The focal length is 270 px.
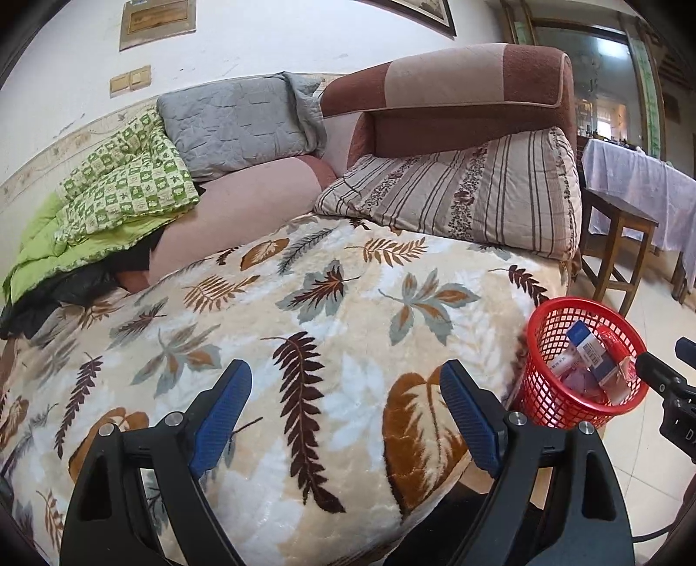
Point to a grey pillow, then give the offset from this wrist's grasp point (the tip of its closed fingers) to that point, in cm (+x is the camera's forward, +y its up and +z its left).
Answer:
(235,122), offset (57.3, 58.7, 36.8)

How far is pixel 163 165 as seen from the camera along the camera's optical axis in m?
0.552

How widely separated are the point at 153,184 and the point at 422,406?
2.510 ft

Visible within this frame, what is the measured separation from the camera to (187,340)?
1.152 feet

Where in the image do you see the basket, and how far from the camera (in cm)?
[548, 405], 22.3 cm

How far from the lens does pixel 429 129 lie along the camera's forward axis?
2.334 ft

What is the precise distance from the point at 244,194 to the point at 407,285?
57.3cm

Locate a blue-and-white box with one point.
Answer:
(587, 348)

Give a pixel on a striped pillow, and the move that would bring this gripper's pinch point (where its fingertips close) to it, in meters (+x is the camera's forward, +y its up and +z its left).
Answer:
(456, 196), offset (0.429, 0.253, -0.257)

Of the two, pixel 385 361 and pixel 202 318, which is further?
pixel 202 318

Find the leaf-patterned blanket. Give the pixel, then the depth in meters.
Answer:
(304, 304), 0.412 meters

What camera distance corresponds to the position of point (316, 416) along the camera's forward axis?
0.759 ft

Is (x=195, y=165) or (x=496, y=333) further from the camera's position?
(x=195, y=165)

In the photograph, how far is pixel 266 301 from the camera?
16.95 inches

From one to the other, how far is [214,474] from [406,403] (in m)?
0.194

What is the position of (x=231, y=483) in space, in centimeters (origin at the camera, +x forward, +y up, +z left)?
(17.0, -16.6, 9.9)

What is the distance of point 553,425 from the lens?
22.0 cm

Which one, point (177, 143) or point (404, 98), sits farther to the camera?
point (404, 98)

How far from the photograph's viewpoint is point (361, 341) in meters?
0.316

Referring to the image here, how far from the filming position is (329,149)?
0.914 m

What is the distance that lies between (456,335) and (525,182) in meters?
0.388

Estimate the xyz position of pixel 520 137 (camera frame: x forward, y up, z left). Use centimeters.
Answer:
(47.9, 37.7, -42.9)
